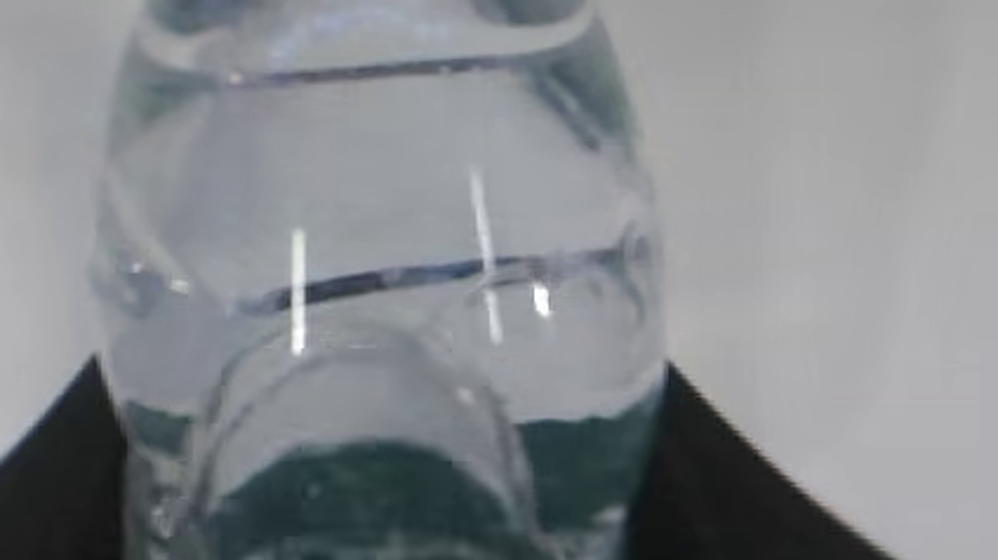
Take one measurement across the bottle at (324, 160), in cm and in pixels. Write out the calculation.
Physical span ≈ 9.4 cm
Endpoints: (107, 160), (641, 160)
Span in pixels = 641 - 107 = 534 px
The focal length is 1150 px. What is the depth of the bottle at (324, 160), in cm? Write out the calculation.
Distance = focal length * physical span / span in pixels = 1150 * 9.4 / 534 = 20.2 cm
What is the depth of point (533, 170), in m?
0.206
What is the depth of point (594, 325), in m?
0.209
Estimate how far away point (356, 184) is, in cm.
20.7
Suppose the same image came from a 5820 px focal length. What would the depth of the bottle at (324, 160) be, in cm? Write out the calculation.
Distance = focal length * physical span / span in pixels = 5820 * 9.4 / 534 = 102.4 cm
